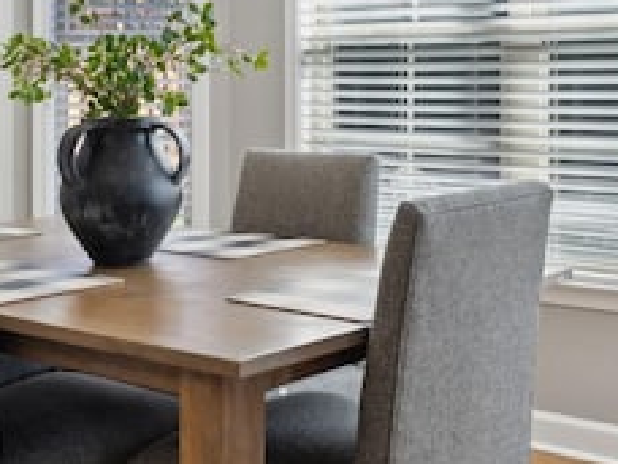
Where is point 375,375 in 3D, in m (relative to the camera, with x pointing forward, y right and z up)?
(1.83, 0.10, -0.21)

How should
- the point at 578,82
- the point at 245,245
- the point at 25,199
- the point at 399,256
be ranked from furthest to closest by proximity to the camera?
the point at 25,199 → the point at 578,82 → the point at 245,245 → the point at 399,256

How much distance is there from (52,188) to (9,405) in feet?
7.40

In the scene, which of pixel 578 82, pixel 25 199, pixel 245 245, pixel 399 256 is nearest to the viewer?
pixel 399 256

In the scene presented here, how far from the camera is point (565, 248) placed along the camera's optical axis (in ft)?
12.0

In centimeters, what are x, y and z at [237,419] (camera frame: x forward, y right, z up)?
(179, -10, -26)

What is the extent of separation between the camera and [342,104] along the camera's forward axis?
415cm

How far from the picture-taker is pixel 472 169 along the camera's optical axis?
385cm

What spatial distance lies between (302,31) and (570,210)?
1175 mm

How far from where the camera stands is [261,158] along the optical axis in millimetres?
3120

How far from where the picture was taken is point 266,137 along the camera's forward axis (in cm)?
428

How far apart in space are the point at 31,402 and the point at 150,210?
0.43 meters

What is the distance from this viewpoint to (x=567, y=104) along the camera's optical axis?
3.58 metres

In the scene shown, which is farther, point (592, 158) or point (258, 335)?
point (592, 158)

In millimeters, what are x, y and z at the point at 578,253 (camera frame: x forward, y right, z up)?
(3621, 809, -65)

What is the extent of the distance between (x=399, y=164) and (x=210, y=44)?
1.71 metres

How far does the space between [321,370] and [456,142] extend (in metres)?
2.10

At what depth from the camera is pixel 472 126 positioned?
12.5ft

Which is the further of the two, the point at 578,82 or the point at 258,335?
the point at 578,82

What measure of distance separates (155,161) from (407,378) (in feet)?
2.88

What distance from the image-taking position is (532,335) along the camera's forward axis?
212 centimetres

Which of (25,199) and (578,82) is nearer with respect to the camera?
(578,82)

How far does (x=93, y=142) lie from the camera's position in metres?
2.45
